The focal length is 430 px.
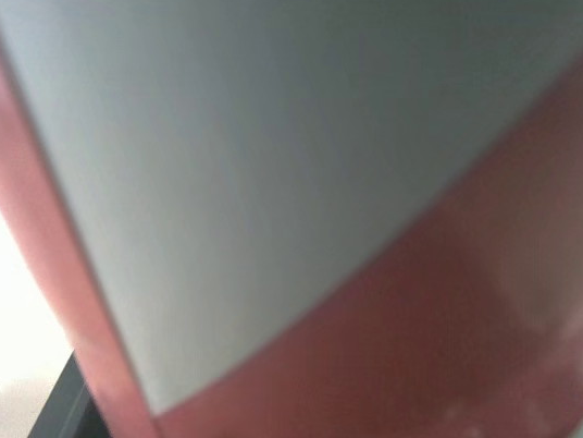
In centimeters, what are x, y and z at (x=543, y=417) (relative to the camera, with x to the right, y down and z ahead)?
(3.6, 2.9, 6.1)

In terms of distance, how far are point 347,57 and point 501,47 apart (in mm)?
12

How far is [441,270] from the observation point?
3.9 centimetres

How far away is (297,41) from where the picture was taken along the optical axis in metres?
0.033

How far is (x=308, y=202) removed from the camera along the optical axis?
0.121ft

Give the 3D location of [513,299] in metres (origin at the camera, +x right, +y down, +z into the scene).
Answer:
(0.022, 0.008, 0.041)

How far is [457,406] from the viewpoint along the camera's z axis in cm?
4.5

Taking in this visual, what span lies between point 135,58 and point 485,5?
0.028m

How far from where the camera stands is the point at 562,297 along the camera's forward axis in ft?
0.142

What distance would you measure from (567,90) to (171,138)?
0.033 m

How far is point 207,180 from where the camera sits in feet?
0.121

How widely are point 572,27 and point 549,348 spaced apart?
1.30 inches

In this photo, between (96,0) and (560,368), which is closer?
(96,0)

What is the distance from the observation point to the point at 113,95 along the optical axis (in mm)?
36

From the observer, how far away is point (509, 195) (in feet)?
0.121

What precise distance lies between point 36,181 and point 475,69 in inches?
1.65

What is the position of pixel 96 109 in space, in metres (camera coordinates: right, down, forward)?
(-0.017, -0.010, 0.037)

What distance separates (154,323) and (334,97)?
28 mm

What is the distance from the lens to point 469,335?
42 millimetres
